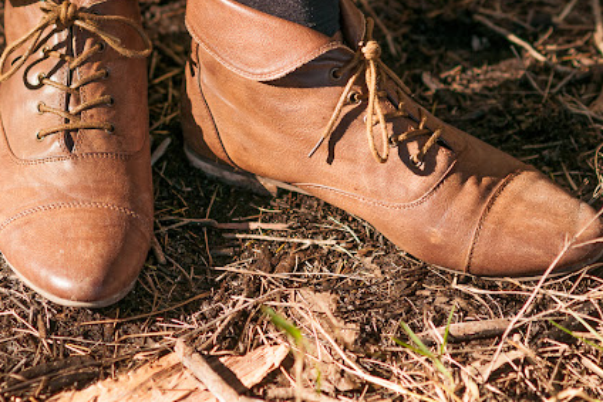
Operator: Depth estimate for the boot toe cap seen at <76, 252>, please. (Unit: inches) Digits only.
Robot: 23.9
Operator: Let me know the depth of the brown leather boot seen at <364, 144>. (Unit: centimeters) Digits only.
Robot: 63.1
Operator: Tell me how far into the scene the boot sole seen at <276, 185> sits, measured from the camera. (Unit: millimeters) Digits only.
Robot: 681
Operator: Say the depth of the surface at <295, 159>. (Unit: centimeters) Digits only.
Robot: 65.0
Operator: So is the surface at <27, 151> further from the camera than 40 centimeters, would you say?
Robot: Yep.
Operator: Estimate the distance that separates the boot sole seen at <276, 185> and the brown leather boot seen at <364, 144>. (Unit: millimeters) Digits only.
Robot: 76
